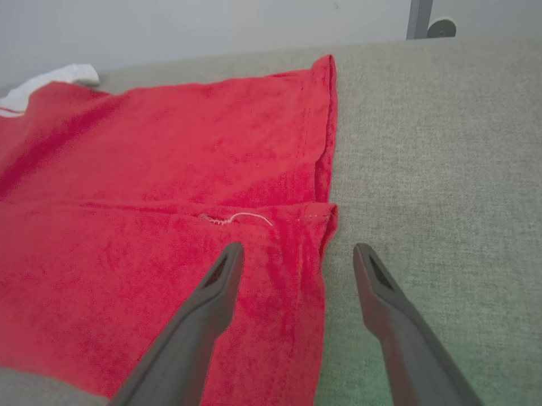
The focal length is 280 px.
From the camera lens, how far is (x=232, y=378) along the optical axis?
11.9 cm

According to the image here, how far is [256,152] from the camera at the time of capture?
19.1 cm

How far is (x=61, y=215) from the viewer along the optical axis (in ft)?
0.62

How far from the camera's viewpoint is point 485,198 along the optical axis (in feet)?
0.46

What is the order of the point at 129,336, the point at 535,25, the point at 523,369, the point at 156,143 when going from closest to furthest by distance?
1. the point at 523,369
2. the point at 129,336
3. the point at 156,143
4. the point at 535,25

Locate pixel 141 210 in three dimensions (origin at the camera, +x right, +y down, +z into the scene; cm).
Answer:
(-7.8, 0.5, 17.5)

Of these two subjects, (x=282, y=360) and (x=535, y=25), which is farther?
(x=535, y=25)

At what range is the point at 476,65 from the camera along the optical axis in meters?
0.20

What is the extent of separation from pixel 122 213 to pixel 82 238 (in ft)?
0.09

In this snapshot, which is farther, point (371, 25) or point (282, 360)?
point (371, 25)

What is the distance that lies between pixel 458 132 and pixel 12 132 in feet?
1.25

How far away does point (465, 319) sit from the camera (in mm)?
115

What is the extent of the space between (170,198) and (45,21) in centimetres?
54.8

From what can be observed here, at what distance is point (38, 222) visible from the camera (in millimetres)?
189

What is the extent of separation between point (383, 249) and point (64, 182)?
226 mm

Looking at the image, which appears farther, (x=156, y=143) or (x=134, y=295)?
(x=156, y=143)

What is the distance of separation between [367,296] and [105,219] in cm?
16.1

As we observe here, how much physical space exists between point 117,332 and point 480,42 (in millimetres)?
330

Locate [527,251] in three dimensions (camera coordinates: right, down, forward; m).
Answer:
(0.123, 0.023, 0.122)

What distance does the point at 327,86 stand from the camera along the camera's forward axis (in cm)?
20.3

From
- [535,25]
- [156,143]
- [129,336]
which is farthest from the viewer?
[535,25]

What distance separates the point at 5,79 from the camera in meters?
0.62

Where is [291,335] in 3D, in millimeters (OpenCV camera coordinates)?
(9, 58, 122)
